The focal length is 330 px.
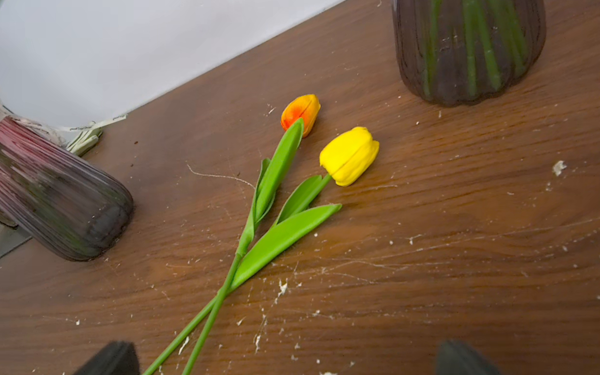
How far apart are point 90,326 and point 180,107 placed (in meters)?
0.35

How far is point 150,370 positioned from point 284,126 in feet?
0.76

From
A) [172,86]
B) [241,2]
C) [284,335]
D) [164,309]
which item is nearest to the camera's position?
[284,335]

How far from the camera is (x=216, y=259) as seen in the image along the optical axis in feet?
0.95

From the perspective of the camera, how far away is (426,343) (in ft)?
0.61

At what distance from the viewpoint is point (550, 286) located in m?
0.18

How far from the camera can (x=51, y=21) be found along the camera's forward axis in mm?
553

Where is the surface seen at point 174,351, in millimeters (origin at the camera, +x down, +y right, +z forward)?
(119, -99, 250)

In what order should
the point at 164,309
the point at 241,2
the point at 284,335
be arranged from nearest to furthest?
the point at 284,335 → the point at 164,309 → the point at 241,2

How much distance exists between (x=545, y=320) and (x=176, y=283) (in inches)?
10.36

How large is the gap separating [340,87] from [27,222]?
0.37m

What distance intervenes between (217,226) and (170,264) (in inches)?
2.32

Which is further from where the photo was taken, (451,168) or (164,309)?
(164,309)

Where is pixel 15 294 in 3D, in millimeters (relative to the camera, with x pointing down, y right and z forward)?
(139, -400, 424)

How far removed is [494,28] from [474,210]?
11.2 centimetres

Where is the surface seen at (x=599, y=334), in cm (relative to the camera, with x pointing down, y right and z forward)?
(6.0, 13.1, 15.9)

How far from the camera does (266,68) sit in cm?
47.8

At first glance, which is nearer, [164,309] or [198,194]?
[164,309]

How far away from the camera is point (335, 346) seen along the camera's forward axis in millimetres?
203

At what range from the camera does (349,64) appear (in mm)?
381

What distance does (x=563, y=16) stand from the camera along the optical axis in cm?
27.7

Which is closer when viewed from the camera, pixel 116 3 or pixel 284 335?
pixel 284 335

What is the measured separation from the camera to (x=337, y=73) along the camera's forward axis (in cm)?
38.0
